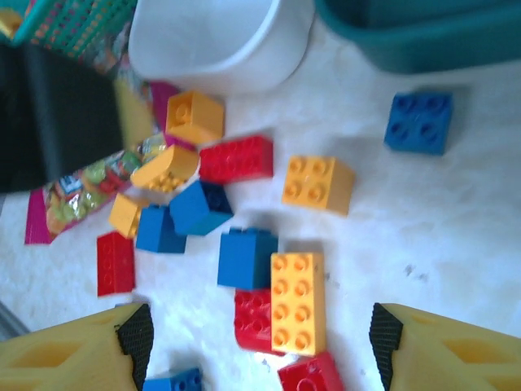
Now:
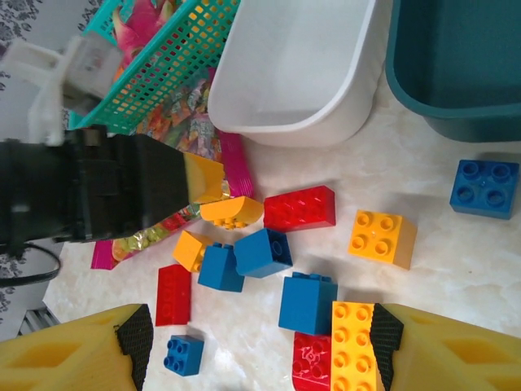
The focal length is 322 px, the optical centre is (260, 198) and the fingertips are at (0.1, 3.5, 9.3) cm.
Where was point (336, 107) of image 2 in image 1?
[262, 40]
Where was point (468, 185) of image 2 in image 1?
[402, 121]
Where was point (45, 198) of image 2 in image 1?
out of view
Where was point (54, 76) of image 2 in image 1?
out of view
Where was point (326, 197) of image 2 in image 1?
[262, 146]
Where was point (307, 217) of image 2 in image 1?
[243, 168]
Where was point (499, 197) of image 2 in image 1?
[432, 131]
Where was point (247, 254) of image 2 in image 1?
[183, 211]
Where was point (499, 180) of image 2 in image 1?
[432, 113]
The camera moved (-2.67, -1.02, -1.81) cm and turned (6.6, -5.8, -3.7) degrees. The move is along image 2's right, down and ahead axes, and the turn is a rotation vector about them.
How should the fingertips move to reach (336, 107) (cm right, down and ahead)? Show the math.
Match in image 1: (262, 40)
Lens distortion: small
With the camera's turn undone = (262, 40) rotated by (-6.6, 5.8, 3.7) degrees = (303, 84)
Disparity in x = 303 - 336 = -33 px
Pixels from centre = 303 - 260 = 43 px
Depth = (focal length × move right - pixels from centre × move ahead) / disparity = (322 × (-2.67) - 43 × (-1.81)) / (-33) = (-859.74 - (-77.83)) / (-33) = -781.91 / (-33) = 23.7 cm
Right of the camera = (x - centre x) × depth / focal length = (336 - 260) × 23.7 / 322 = 5.6 cm
Down from the camera = (y - centre y) × depth / focal length = (107 - 198) × 23.7 / 322 = -6.7 cm
Offset = (right, down, depth) - fingertips = (5.6, -6.7, 23.7) - (0.1, 3.5, 9.3) = (5.5, -10.2, 14.4) cm
Between the fingers? no
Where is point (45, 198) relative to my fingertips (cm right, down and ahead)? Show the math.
Match in image 1: out of view, so can't triangulate
Estimated depth ≈ 16.8 cm
Right of the camera ≈ -11.4 cm
Down from the camera ≈ 0.0 cm
Offset = (right, down, depth) - fingertips = (-11.4, 0.0, 16.8) - (0.1, 3.5, 9.3) = (-11.5, -3.5, 7.5) cm
Between the fingers? no
